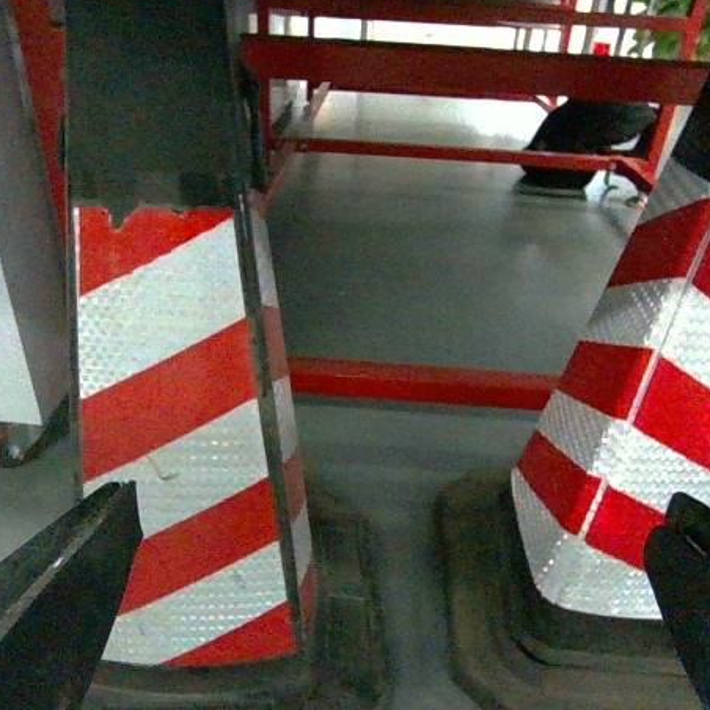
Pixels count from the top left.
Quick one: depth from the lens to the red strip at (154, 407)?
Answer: 0.433 m.
